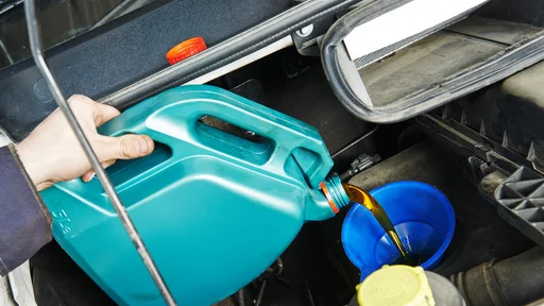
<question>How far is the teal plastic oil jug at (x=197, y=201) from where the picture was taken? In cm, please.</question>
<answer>87.2 cm</answer>
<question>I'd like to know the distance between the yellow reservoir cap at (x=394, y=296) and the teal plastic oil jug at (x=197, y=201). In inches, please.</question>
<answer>9.1 in</answer>
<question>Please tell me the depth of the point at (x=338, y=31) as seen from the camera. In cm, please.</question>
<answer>83.1 cm</answer>
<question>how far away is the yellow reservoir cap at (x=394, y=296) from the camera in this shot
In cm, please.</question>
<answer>73.1 cm</answer>
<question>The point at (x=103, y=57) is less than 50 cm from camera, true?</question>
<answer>no</answer>
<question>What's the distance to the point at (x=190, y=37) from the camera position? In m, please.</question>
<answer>0.867 m</answer>
